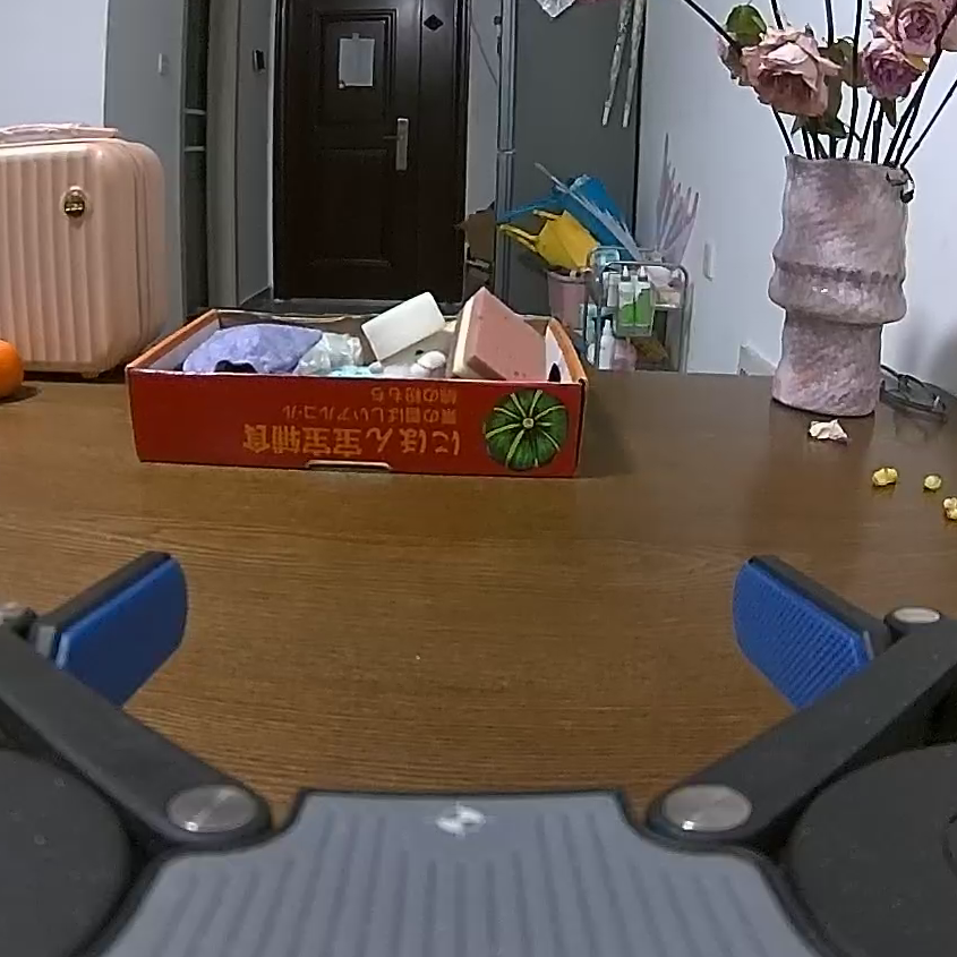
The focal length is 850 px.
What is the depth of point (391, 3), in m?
4.783
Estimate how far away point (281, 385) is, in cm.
57.8
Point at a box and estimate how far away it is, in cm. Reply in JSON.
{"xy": [458, 427], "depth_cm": 58.7}
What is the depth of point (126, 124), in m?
3.022
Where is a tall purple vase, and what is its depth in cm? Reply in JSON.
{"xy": [842, 254], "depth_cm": 70.6}
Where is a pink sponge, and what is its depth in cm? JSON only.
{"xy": [495, 345], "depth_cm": 62.2}
